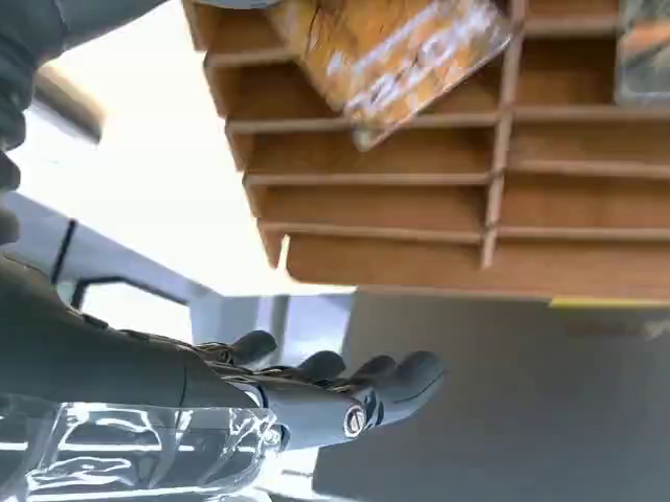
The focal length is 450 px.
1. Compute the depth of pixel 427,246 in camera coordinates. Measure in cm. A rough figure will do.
20 cm
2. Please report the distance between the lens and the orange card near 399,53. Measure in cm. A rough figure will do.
13 cm
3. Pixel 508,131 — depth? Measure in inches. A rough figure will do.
6 in
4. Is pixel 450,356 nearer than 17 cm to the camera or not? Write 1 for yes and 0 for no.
0
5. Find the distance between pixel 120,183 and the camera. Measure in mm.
430 mm
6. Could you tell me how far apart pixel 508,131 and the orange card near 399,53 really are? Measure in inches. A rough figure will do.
2 in
